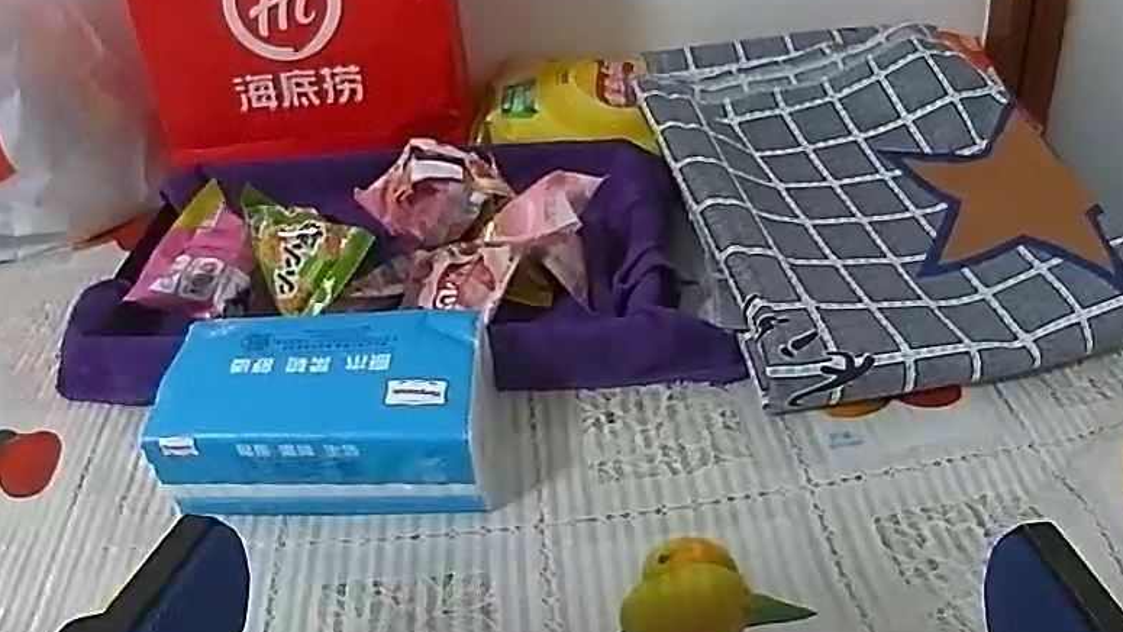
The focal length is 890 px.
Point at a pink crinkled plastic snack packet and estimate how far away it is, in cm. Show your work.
Location: (435, 192)
Edge pixels: (400, 156), (469, 232)
Size in pixels = sqrt((469 - 400)^2 + (232 - 156)^2) = 103 px
True size ≈ 5.8 cm
Depth = focal length * true size / size in pixels = 890 * 5.8 / 103 = 50.1 cm
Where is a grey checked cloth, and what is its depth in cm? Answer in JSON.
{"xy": [788, 139], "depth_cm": 60.6}
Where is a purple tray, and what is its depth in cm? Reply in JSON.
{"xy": [636, 335], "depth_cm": 44.5}
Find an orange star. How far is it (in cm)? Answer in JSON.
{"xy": [1006, 197], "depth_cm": 52.8}
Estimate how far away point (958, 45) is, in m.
0.669
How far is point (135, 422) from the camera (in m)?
0.437
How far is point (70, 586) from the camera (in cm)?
34.4
